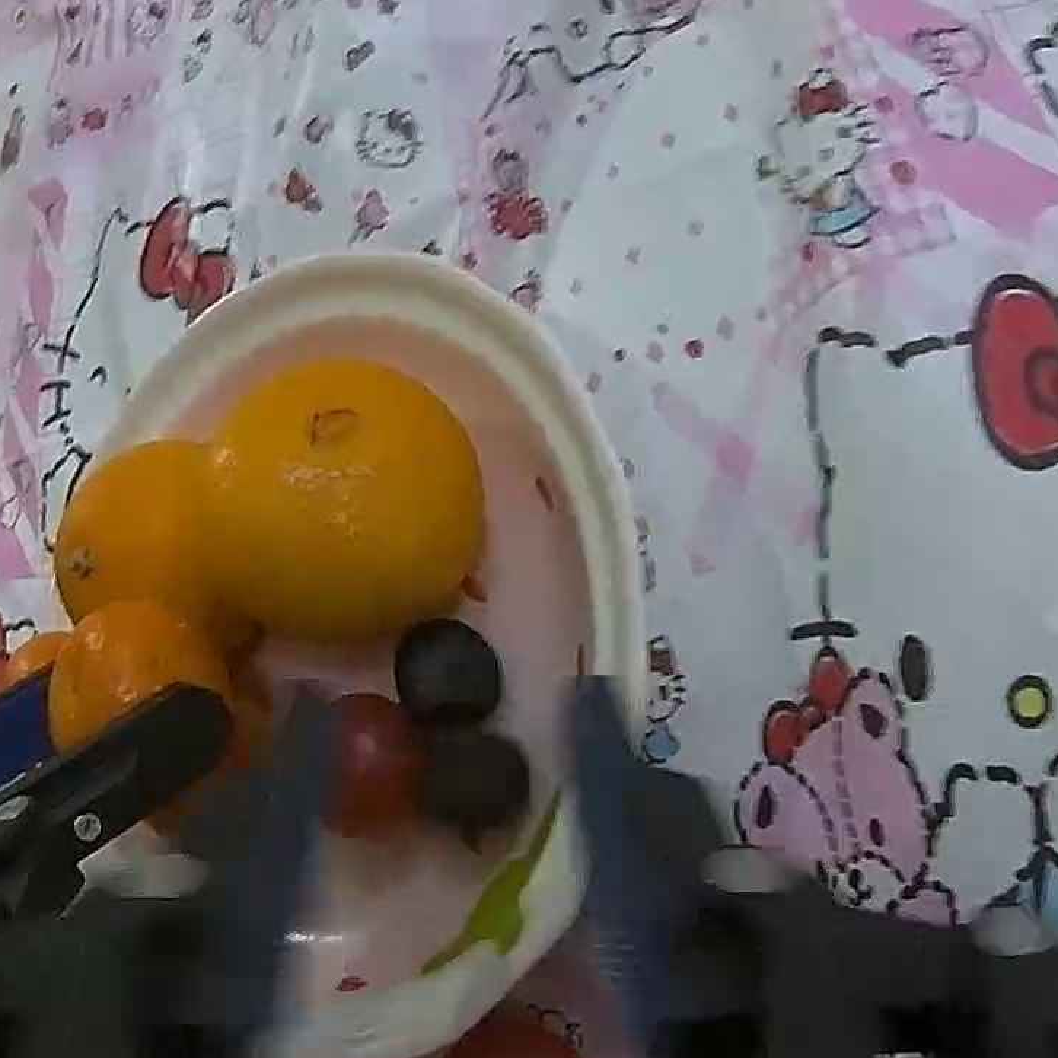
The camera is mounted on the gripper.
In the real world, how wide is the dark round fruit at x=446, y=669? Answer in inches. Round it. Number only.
1
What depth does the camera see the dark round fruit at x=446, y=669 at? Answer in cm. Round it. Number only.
18
